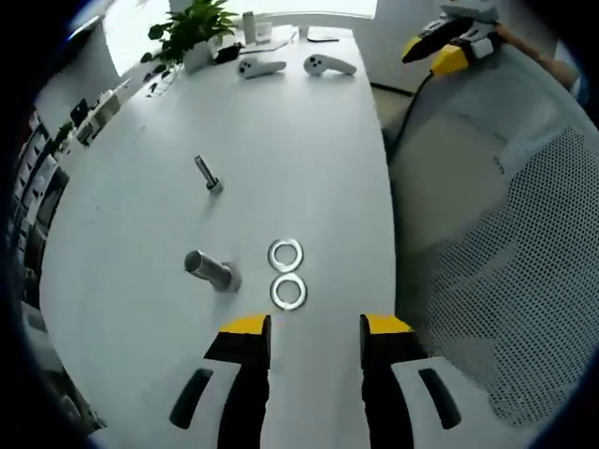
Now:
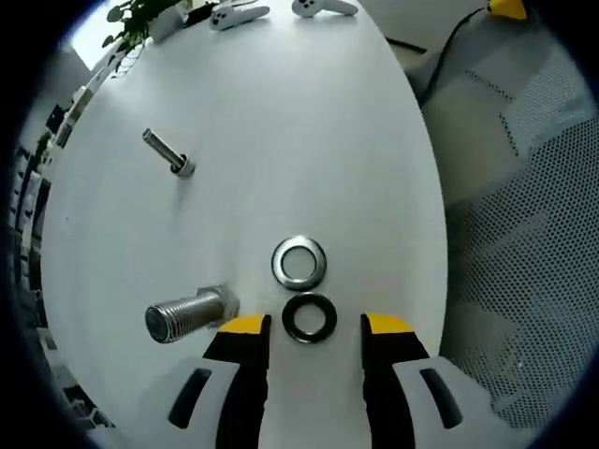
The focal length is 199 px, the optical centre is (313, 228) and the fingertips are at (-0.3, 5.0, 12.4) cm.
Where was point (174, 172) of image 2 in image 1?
[208, 188]
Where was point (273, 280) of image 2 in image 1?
[267, 264]
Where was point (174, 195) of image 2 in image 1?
[204, 206]
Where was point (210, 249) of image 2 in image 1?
[227, 241]
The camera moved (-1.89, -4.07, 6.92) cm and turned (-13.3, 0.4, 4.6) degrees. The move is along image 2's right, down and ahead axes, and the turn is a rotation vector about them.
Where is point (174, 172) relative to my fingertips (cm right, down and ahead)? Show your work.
In image 1: (208, 188)
Lens distortion: too large to triangulate
Depth ≈ 13.3 cm
Right of the camera ≈ -11.7 cm
Down from the camera ≈ -4.7 cm
From the fingertips = (right, down, depth) - fingertips = (-11.7, -4.7, 13.3) - (-0.3, 5.0, 12.4) = (-11.4, -9.7, 0.9) cm
If I closed now, would that point be between the fingertips? no
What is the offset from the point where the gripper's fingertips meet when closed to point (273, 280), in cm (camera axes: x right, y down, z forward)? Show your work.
In image 1: (267, 264)
Lens distortion: small
Corrected for the turn = (267, 264) rotated by (13.3, -0.4, -4.6) degrees = (267, 221)
Parallax in y = 221 - 280 = -59 px
Pixels from centre = 221 - 228 = -7 px
Depth = (focal length * move down - pixels from centre * move ahead) / parallax = (199 * (-4.07) - (-7) * 6.92) / (-59) = (-809.93 - (-48.44)) / (-59) = -761.49 / (-59) = 12.9 cm
Right of the camera ≈ -2.7 cm
Down from the camera ≈ 3.5 cm
From the fingertips = (right, down, depth) - fingertips = (-2.7, 3.5, 12.9) - (-0.3, 5.0, 12.4) = (-2.4, -1.5, 0.5) cm
If I closed now, would that point be between the fingertips? maybe
